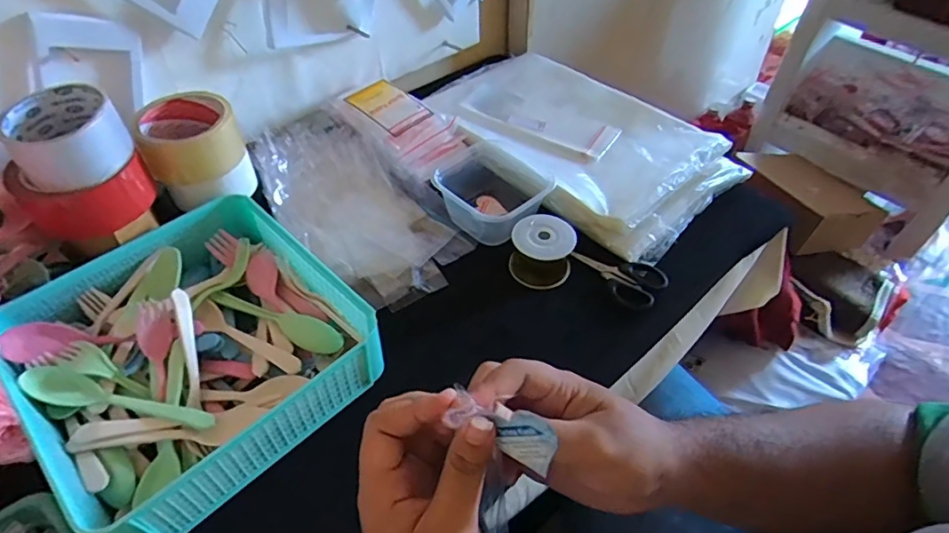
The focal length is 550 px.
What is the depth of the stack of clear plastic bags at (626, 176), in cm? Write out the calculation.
Edge pixels: (426, 100), (748, 174)
Real size ≈ 44.3 cm
Size in pixels = √((748 - 426)² + (174 - 100)²) = 330 px
Distance = focal length × real size / size in pixels = 550 × 44.3 / 330 = 73.8 cm
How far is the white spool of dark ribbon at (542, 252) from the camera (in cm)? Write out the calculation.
Edge pixels: (542, 214), (542, 290)
Real size ≈ 8.2 cm
Size in pixels = 290 - 214 = 76 px
Distance = focal length × real size / size in pixels = 550 × 8.2 / 76 = 59.3 cm
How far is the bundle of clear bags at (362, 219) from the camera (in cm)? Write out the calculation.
Edge pixels: (286, 124), (431, 292)
Real size ≈ 26.0 cm
Size in pixels = √((431 - 286)² + (292 - 124)²) = 222 px
Distance = focal length × real size / size in pixels = 550 × 26.0 / 222 = 64.4 cm
